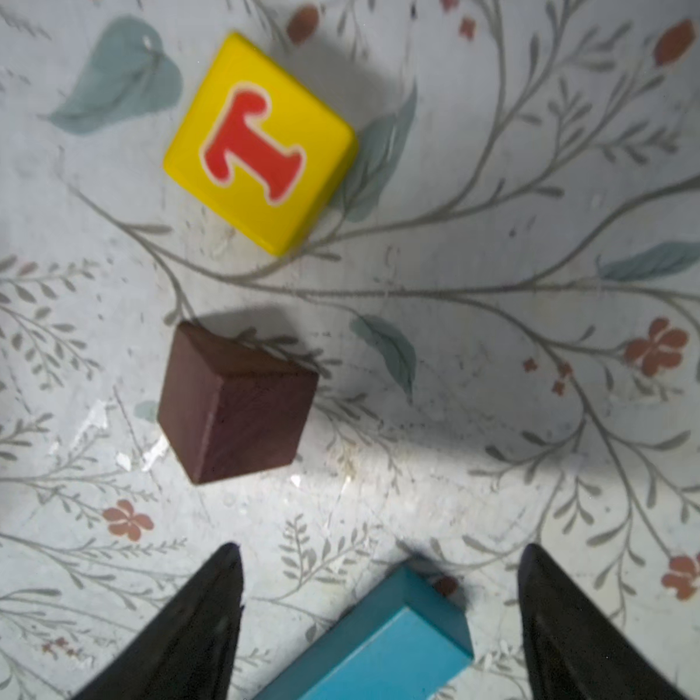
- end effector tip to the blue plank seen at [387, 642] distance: 0.04 meters
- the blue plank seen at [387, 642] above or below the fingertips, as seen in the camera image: below
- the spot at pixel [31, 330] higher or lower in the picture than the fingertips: higher
